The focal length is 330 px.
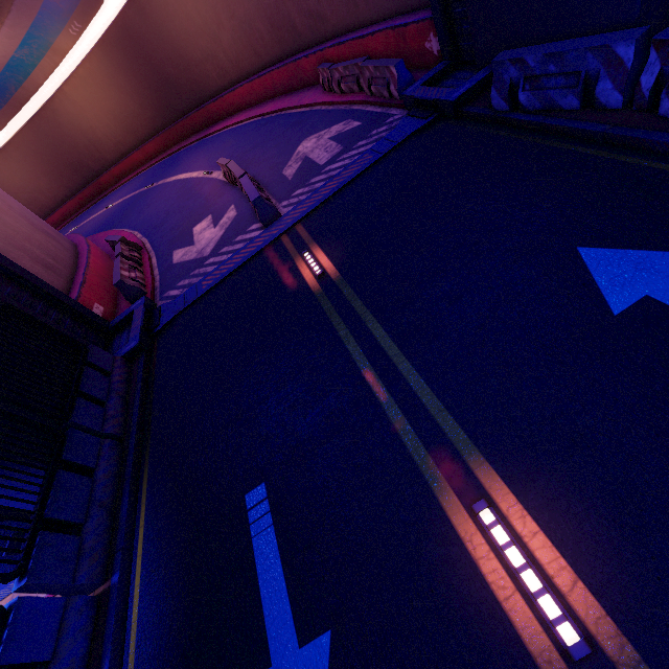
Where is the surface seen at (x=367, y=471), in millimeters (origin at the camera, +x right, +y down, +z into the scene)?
(409, 1708, 4156)

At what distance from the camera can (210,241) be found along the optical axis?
11.6 metres

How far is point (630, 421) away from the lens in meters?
3.18

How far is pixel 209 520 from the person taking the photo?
4.91m

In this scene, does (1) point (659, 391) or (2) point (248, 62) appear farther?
(2) point (248, 62)

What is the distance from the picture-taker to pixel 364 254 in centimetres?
678

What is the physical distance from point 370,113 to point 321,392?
10.2m

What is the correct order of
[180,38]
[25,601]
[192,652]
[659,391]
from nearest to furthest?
1. [659,391]
2. [192,652]
3. [25,601]
4. [180,38]

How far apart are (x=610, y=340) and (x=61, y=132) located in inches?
1754

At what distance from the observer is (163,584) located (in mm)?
4660

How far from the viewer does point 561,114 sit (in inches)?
235

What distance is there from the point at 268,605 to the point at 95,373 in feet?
20.8

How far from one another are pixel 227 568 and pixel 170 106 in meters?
33.0

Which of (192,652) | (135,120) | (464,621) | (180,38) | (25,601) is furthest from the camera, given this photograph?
(135,120)

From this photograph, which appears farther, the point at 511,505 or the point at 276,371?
the point at 276,371

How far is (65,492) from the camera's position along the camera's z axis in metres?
5.32

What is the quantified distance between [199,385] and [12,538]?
337 centimetres

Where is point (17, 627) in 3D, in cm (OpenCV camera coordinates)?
(-381, 352, 402)

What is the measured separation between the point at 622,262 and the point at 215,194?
14.6 meters

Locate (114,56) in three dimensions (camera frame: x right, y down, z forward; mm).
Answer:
(-16373, -20651, 24891)

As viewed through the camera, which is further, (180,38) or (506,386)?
(180,38)

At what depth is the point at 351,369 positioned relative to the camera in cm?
522

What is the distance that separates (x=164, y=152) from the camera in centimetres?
3028
